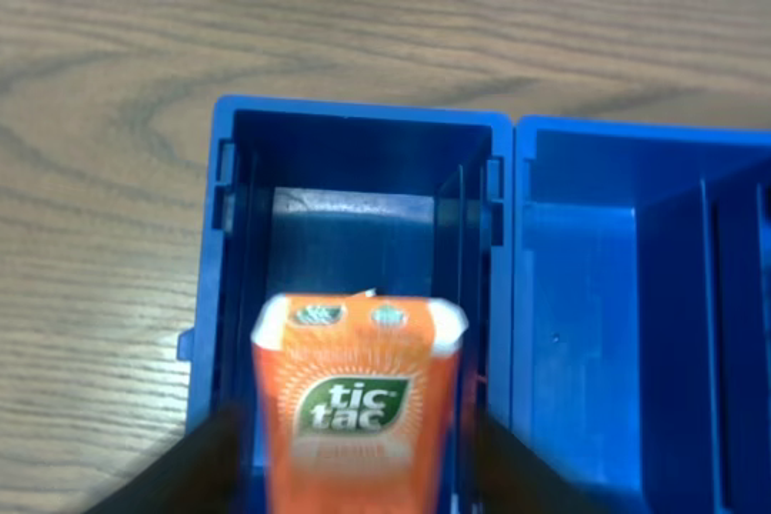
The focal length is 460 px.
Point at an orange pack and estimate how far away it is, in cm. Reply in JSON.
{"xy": [356, 354], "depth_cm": 7.7}
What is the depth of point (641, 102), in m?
0.244
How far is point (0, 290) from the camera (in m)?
0.225
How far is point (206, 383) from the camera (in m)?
0.140
